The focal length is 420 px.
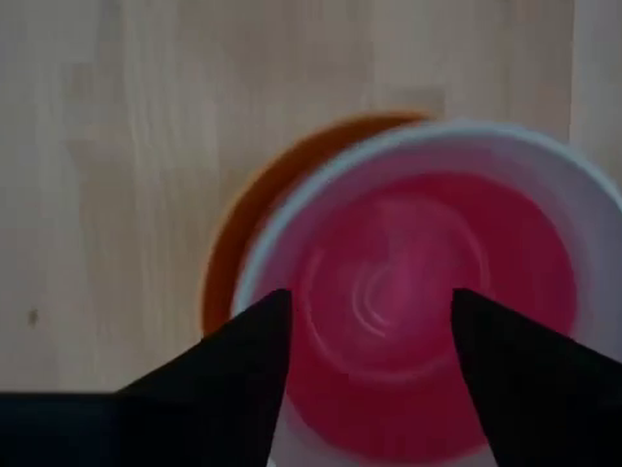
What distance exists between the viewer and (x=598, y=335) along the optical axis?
162 millimetres

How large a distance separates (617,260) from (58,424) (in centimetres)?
18.3

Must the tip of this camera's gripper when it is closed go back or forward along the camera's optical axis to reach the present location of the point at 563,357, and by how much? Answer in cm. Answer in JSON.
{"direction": "back", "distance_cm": 4.2}

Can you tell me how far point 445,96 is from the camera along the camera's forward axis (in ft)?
0.821

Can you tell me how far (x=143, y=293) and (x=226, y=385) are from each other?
0.618ft

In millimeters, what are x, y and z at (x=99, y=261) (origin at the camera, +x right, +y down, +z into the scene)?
(-111, 15, 225)

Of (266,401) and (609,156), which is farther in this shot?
(609,156)

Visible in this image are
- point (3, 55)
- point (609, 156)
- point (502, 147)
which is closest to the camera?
point (502, 147)

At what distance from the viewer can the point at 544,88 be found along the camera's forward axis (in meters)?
0.261

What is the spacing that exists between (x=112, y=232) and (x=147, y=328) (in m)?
0.055

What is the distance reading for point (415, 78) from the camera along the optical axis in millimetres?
246

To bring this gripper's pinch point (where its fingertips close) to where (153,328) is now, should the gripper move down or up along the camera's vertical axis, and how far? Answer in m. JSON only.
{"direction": "down", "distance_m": 0.032}

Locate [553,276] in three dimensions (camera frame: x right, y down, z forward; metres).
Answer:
(0.106, 0.019, 0.177)

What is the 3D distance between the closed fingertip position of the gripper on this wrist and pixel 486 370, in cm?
3.4

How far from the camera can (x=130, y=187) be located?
0.738ft

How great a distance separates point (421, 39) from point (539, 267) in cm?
15.0

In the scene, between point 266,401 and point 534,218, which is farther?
point 534,218

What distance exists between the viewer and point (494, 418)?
8.0 cm

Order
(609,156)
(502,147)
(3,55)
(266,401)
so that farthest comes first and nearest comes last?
(609,156) → (3,55) → (502,147) → (266,401)

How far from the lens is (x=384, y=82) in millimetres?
244

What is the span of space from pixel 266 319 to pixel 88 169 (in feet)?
0.592

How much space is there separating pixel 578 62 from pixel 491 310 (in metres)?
0.257

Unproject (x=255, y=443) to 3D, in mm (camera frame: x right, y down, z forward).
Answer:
(-10, 37, 74)

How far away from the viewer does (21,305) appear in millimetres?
221

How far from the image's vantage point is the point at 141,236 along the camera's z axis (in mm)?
228

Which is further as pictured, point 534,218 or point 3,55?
point 3,55

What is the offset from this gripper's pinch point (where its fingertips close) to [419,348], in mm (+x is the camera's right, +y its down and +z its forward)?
(39, 37, 98)
